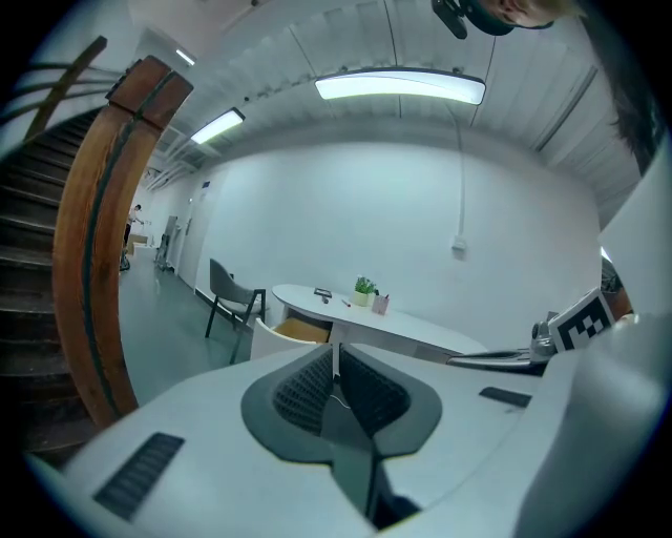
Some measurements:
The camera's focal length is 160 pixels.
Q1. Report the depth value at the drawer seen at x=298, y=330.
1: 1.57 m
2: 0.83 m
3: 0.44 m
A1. 2: 0.83 m

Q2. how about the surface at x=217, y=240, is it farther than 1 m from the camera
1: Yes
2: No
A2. 1: Yes

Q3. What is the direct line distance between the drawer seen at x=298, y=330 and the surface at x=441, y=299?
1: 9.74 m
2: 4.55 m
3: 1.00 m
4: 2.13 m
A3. 3: 1.00 m

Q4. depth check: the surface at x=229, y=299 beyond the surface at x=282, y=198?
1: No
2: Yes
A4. 1: No

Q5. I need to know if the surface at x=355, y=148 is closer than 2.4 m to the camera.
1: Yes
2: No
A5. 1: Yes

